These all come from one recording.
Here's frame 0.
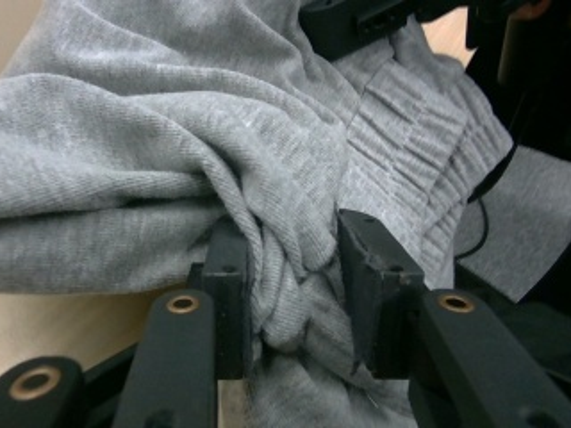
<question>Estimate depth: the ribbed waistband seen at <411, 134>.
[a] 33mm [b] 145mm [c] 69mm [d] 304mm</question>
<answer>b</answer>
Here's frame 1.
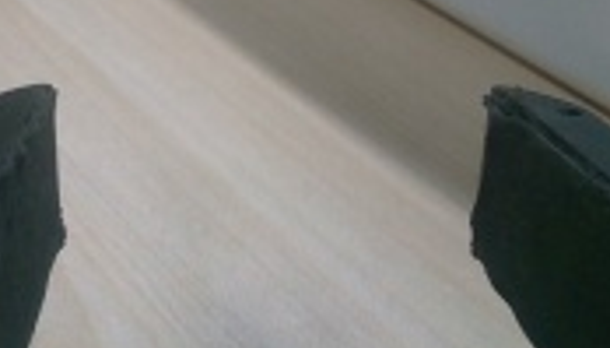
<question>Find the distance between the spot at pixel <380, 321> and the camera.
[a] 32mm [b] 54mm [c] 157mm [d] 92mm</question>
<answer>c</answer>
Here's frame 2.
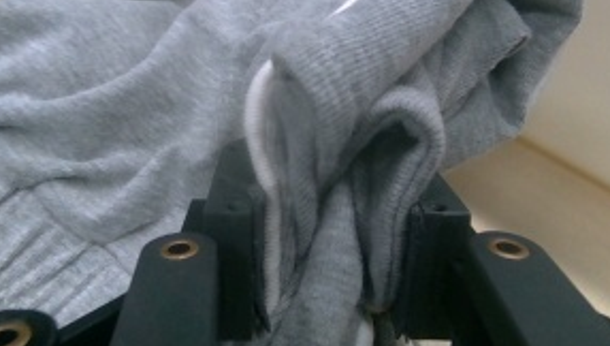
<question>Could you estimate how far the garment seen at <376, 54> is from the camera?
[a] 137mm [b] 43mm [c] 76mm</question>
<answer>c</answer>
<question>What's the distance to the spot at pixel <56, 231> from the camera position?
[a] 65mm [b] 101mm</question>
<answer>b</answer>
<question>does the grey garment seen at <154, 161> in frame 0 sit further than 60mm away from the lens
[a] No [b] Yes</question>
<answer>b</answer>
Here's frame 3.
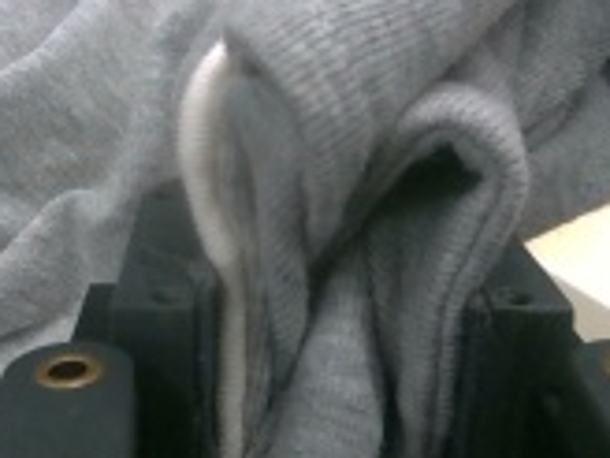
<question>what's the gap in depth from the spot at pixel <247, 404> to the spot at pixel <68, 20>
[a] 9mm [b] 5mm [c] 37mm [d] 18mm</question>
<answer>c</answer>
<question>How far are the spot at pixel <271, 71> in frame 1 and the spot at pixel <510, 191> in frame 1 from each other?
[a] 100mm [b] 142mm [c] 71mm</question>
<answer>a</answer>
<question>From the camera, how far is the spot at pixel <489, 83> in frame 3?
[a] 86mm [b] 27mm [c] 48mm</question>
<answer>a</answer>
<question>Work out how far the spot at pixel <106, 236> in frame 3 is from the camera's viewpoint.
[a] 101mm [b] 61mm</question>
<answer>a</answer>
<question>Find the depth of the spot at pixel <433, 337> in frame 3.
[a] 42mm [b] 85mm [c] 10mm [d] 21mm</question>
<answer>b</answer>
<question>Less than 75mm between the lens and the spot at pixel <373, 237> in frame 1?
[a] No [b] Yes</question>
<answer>a</answer>
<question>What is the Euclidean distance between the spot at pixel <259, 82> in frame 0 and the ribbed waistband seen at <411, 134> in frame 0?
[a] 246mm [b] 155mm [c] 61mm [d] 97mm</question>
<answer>c</answer>
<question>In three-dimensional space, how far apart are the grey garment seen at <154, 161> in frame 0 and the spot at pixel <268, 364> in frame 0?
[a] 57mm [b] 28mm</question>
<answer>a</answer>
